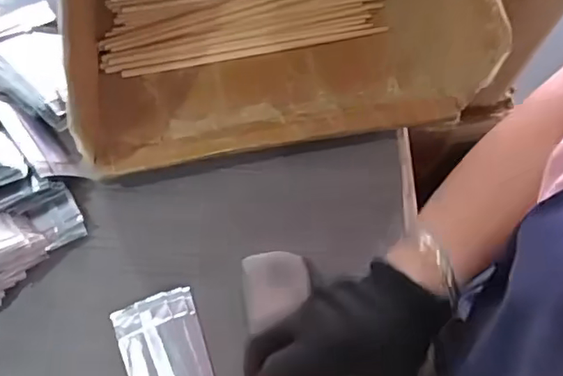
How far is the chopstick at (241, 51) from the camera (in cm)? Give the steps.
Edges: (100, 61), (385, 31)
Actual size ≈ 31.3 cm
Size in the image = √((385 − 100)² + (61 − 31)²) = 287 px
Focal length ≈ 530 px
Distance = focal length × actual size ÷ size in the image = 530 × 31.3 ÷ 287 = 57.8 cm
